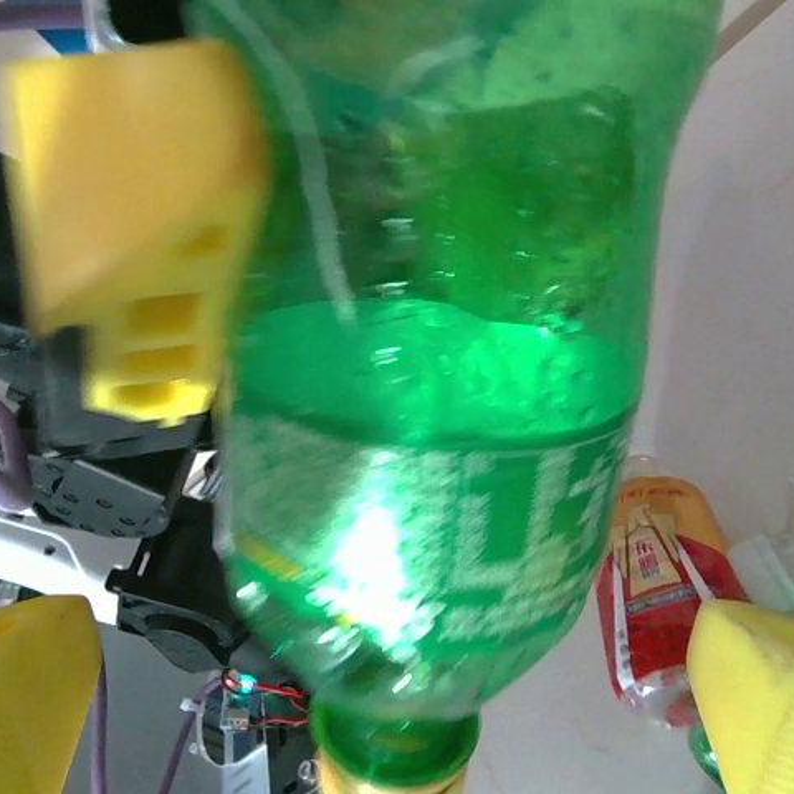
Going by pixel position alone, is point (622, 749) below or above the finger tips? Below.
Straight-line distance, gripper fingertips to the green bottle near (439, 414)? 43 mm.
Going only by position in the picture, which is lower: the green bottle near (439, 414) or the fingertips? The fingertips.
